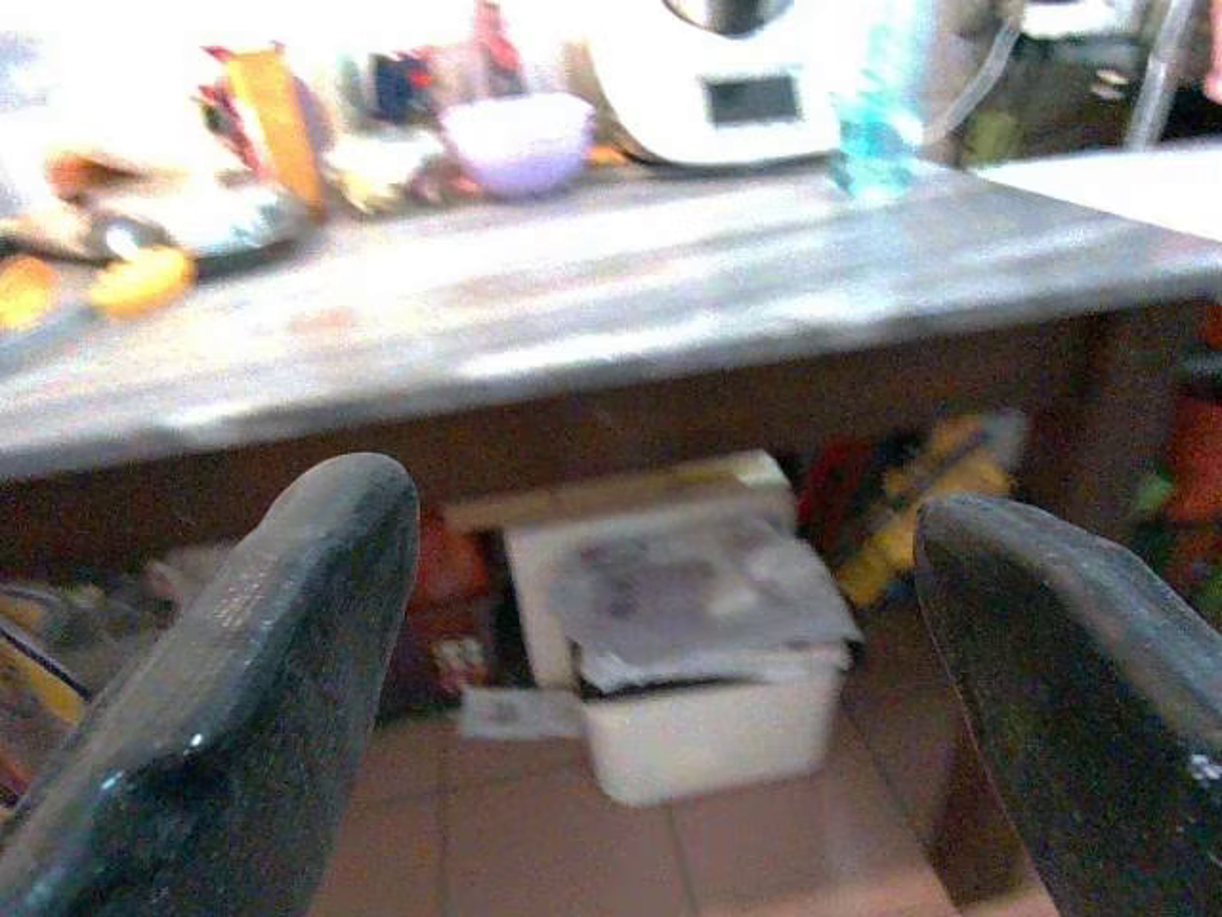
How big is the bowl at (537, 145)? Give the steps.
Actual size ≈ 13.0 cm
Endpoints: (452, 153), (591, 140)
Apparent size = √((591 - 452)² + (153 - 140)²) = 140 px
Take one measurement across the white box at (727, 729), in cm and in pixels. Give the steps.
Actual size ≈ 29.7 cm
Endpoints: (592, 762), (837, 704)
Apparent size = √((837 - 592)² + (762 - 704)²) = 252 px
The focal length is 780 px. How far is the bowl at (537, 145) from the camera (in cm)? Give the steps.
Distance = focal length · actual size / apparent size = 780 · 13.0 / 140 = 72.4 cm
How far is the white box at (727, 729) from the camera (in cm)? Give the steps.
Distance = focal length · actual size / apparent size = 780 · 29.7 / 252 = 91.9 cm
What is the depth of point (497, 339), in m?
0.428
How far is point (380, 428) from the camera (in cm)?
41.2
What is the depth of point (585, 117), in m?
0.727
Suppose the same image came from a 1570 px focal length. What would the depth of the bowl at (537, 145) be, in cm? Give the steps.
Distance = focal length · actual size / apparent size = 1570 · 13.0 / 140 = 145.8 cm
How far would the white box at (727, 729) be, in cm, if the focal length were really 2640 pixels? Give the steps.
Distance = focal length · actual size / apparent size = 2640 · 29.7 / 252 = 311.1 cm
